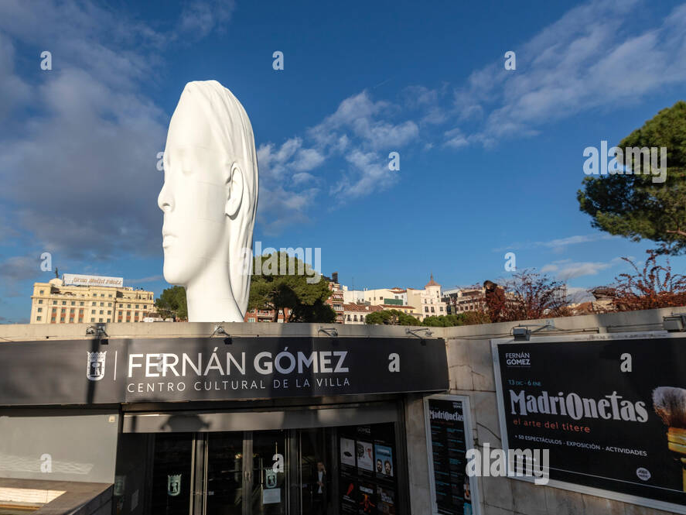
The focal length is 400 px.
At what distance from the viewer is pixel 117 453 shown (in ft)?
22.2

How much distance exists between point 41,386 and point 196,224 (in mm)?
4882

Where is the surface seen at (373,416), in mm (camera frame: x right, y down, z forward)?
(611, 3547, 8832)

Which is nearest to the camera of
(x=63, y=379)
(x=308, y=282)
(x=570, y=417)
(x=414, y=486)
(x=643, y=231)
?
(x=63, y=379)

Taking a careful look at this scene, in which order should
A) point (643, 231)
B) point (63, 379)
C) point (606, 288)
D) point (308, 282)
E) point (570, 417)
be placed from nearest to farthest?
point (63, 379) → point (570, 417) → point (606, 288) → point (643, 231) → point (308, 282)

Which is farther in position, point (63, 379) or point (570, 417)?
point (570, 417)

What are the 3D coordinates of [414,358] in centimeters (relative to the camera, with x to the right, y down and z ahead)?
(134, 205, 817)

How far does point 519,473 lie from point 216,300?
7206mm

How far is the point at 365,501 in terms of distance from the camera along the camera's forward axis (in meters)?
9.77

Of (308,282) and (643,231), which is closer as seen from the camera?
(643,231)

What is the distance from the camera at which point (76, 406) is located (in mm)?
6723

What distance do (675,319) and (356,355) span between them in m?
4.54

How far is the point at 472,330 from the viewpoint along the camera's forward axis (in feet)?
28.7

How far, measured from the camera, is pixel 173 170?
31.5 ft

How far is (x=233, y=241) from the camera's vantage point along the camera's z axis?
1019cm

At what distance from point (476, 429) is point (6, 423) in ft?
30.4

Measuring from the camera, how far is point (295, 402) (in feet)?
27.5

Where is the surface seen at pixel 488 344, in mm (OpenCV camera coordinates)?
(2774, 1754, 8359)

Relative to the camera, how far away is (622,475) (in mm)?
6484

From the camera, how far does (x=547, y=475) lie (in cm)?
718

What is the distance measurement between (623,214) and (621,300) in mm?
9961

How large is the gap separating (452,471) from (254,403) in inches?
170

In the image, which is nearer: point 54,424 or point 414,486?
point 54,424
